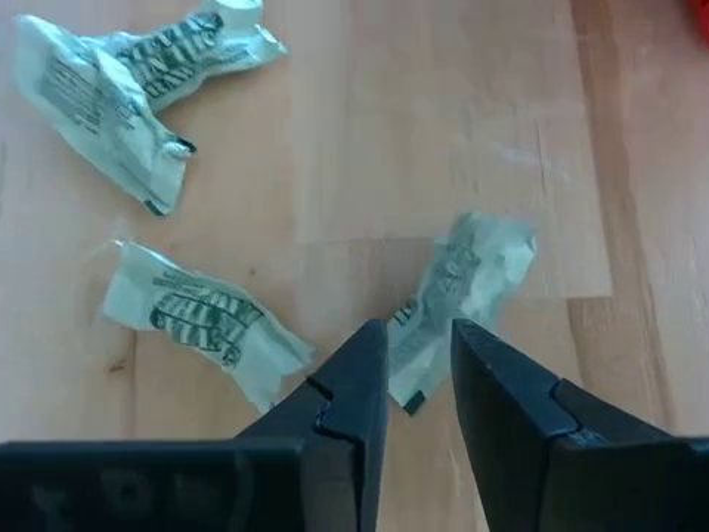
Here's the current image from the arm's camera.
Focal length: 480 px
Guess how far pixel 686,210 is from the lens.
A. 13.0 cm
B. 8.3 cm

A.

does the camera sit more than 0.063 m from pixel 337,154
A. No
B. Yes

B.

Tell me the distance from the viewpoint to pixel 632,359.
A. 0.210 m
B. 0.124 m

B.

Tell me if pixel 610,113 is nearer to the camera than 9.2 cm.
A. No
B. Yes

A.

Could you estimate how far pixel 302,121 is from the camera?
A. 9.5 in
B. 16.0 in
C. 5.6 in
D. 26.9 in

C.

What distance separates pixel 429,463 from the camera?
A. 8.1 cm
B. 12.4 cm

B.

